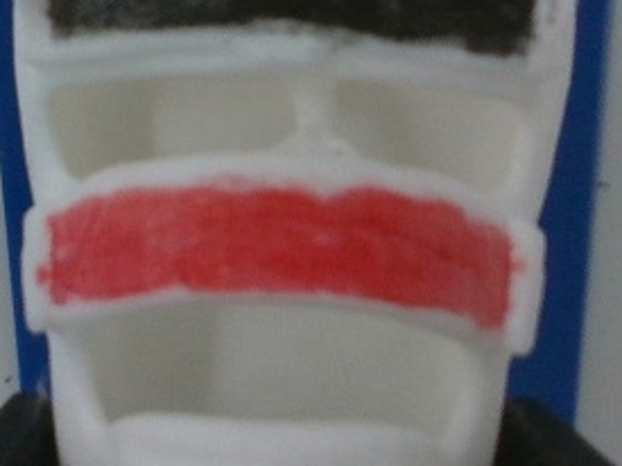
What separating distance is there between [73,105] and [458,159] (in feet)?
0.108

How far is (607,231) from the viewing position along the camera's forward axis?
0.609 feet

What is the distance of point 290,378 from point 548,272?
0.110 m

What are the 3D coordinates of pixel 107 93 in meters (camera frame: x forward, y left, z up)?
(0.084, 0.017, 0.012)

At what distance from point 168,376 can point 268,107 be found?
2.4 cm

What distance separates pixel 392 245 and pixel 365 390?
0.044 ft

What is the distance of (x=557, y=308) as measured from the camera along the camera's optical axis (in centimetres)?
18.7

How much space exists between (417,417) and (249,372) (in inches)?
0.61

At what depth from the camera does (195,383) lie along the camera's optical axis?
0.084 meters

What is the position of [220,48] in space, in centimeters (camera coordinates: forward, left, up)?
(7.9, 0.7, 1.4)

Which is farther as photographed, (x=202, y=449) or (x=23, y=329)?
(x=23, y=329)

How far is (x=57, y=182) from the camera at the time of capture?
3.35 inches

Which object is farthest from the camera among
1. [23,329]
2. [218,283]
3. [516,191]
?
[23,329]

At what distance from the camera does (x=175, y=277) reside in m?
0.079

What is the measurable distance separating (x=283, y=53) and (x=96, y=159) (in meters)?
0.018

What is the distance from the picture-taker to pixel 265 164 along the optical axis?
0.259 ft

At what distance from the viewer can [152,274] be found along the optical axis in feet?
0.261

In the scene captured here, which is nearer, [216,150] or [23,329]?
[216,150]

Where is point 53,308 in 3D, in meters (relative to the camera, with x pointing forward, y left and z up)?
(0.083, 0.021, -0.006)

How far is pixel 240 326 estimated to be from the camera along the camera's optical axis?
0.270 ft

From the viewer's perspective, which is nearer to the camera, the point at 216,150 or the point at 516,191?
the point at 216,150

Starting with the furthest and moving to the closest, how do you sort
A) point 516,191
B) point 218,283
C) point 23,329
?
point 23,329
point 516,191
point 218,283

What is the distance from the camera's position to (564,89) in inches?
6.77
